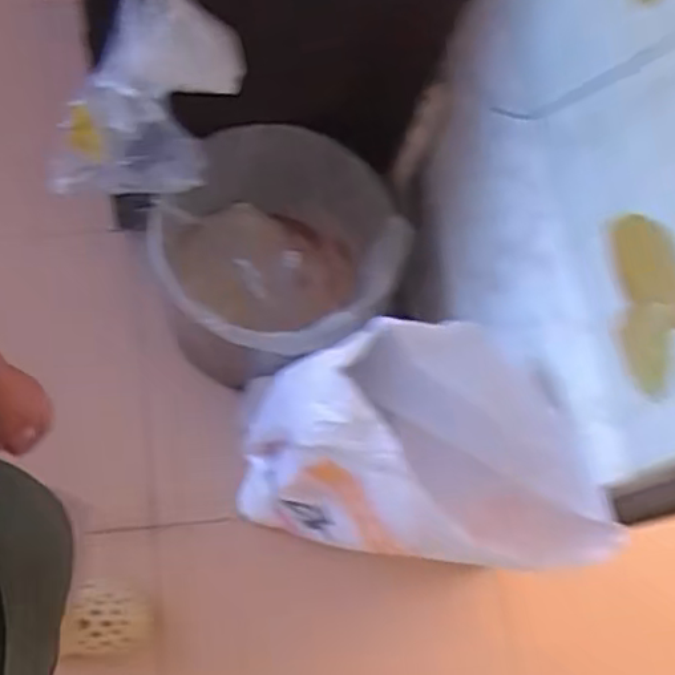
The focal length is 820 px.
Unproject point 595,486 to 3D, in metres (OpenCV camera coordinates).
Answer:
(0.269, 0.156, 0.934)

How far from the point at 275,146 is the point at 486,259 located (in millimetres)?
404

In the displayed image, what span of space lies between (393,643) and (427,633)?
59 millimetres

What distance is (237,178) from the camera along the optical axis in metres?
1.40

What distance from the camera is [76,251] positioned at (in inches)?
56.03

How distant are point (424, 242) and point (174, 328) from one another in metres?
0.47

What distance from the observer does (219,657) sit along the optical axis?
4.457 ft

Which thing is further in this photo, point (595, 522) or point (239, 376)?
point (239, 376)

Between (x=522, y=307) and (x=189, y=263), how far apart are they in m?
0.63

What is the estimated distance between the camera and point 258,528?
142.4 cm

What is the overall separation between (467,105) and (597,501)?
1.889 ft

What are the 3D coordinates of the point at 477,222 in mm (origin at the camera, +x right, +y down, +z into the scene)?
(190, -163, 1172)

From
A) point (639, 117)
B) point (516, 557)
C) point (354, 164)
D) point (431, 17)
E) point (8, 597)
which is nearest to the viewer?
point (8, 597)

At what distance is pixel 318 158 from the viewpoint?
135.6 centimetres

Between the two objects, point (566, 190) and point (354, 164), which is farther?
point (354, 164)

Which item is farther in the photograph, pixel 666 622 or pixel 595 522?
pixel 666 622

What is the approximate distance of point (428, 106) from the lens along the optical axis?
1238 mm

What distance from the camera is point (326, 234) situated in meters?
1.52

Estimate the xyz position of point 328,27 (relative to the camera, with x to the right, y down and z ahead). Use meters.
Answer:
(-0.014, -0.426, 1.106)

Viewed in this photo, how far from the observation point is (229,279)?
1.49 metres

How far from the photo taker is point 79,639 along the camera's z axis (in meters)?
1.25

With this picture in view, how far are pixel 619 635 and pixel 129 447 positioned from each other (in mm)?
870

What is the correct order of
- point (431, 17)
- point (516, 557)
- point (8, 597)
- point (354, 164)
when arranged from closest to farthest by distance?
point (8, 597), point (516, 557), point (431, 17), point (354, 164)
